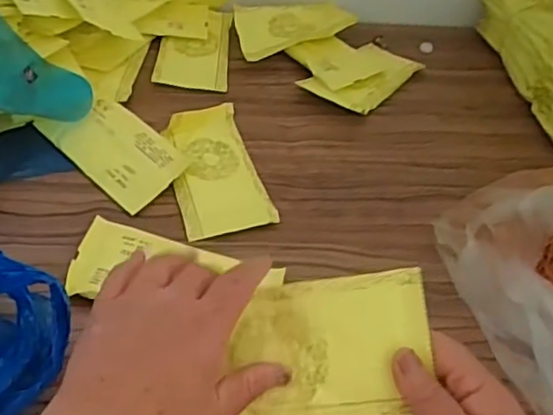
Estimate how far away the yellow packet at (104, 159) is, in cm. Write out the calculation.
Opposite edges: (36, 118), (139, 212)
True span: about 13.9 cm
Span in the image = sqrt((139 - 36)^2 + (212 - 118)^2) = 139 px
Focal length: about 610 px
Distance from the camera = focal length * true span / span in the image = 610 * 13.9 / 139 = 61.0 cm
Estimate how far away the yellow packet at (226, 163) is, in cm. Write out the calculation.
Opposite edges: (204, 108), (232, 233)
True span: about 12.6 cm
Span in the image = sqrt((232 - 204)^2 + (233 - 108)^2) = 128 px
Distance from the camera = focal length * true span / span in the image = 610 * 12.6 / 128 = 60.0 cm
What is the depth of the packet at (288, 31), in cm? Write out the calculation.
Opposite edges: (234, 23), (357, 19)
True span: about 15.6 cm
Span in the image = sqrt((357 - 234)^2 + (23 - 19)^2) = 123 px
Distance from the camera = focal length * true span / span in the image = 610 * 15.6 / 123 = 77.4 cm
